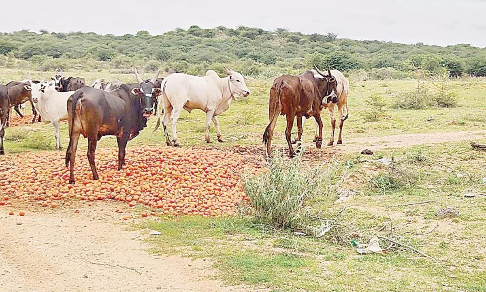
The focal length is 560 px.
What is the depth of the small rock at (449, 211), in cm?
713.3
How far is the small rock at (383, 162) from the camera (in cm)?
1040.6
